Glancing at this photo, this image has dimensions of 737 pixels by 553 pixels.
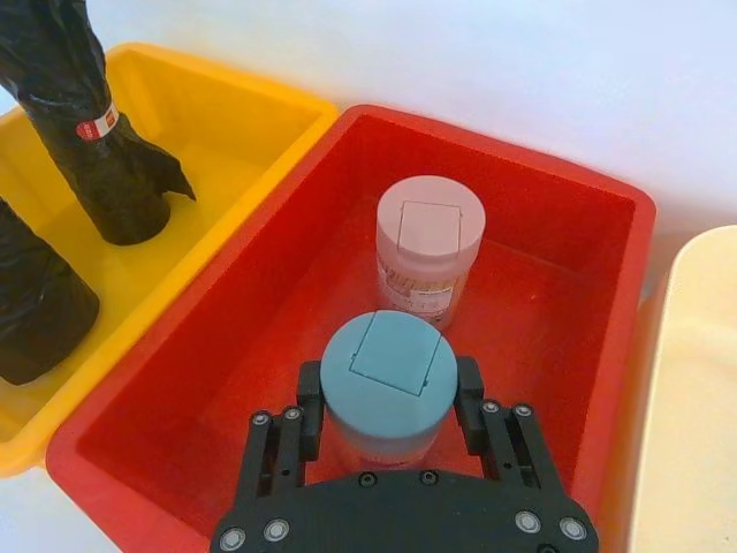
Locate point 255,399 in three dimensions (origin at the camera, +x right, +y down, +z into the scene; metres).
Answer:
(-0.062, 0.065, 0.241)

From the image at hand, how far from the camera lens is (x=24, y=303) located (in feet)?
0.677

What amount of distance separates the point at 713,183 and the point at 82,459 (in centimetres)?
30.3

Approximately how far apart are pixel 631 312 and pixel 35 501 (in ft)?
0.947

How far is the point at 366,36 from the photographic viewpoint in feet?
0.841

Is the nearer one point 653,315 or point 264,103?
point 653,315

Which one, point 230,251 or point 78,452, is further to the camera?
point 230,251

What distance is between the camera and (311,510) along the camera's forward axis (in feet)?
0.314

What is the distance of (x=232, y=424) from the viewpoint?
23.4 cm

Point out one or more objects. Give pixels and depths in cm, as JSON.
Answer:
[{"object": "blue-lidded jar", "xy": [386, 358], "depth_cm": 15.4}, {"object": "pink-lidded jar", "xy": [428, 236], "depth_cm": 20.0}]

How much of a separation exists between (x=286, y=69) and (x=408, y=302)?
184 millimetres

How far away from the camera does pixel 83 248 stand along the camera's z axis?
29.5cm

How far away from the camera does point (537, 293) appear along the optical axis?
0.277 metres

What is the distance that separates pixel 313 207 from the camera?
0.857 ft

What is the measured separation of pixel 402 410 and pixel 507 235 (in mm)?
177

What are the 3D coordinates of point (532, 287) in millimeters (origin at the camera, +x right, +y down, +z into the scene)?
(100, 7, 279)

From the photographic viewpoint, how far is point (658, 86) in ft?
0.683

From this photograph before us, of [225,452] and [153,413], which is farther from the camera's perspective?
[225,452]
